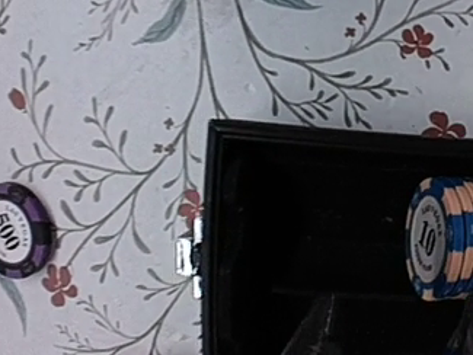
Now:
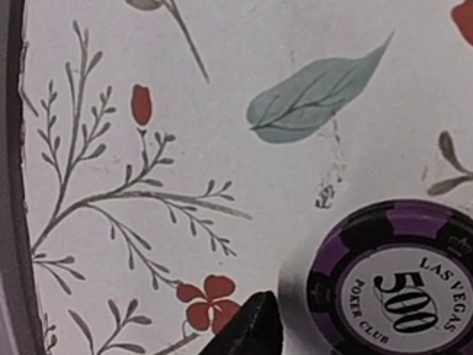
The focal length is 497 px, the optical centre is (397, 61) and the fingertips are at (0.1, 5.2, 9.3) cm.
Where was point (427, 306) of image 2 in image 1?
[14, 232]
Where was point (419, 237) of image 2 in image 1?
[2, 194]
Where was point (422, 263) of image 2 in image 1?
[6, 208]
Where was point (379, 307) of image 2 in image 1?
out of view
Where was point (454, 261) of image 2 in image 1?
[16, 205]
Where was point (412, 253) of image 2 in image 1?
[2, 203]
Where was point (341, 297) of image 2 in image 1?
out of view
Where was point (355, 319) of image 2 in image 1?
out of view
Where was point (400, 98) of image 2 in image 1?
out of view
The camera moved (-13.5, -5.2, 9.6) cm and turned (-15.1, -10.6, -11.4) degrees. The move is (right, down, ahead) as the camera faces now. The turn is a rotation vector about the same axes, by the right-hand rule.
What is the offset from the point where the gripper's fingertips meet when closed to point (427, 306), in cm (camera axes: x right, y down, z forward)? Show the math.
Match in image 1: (14, 232)
Lens distortion: too large to triangulate
Depth by eye ≈ 8.9 cm
Right of the camera ≈ 0.6 cm
Down from the camera ≈ 4.8 cm
Offset = (right, down, depth) − fingertips = (0.6, 4.8, 8.9) − (0.1, 5.2, 9.3) = (0.5, -0.4, -0.4) cm
Between the fingers? yes
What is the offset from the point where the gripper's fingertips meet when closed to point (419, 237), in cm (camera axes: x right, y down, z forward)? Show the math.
Match in image 1: (2, 194)
Lens distortion: too large to triangulate
Depth by eye ≈ 8.7 cm
Right of the camera = (x − centre x) × depth ÷ focal length = (419 − 397) × 8.7 ÷ 497 = 0.4 cm
Down from the camera = (y − centre y) × depth ÷ focal length = (237 − 61) × 8.7 ÷ 497 = 3.1 cm
Offset = (right, down, depth) − fingertips = (0.4, 3.1, 8.7) − (0.1, 5.2, 9.3) = (0.3, -2.1, -0.6) cm
Between the fingers? no
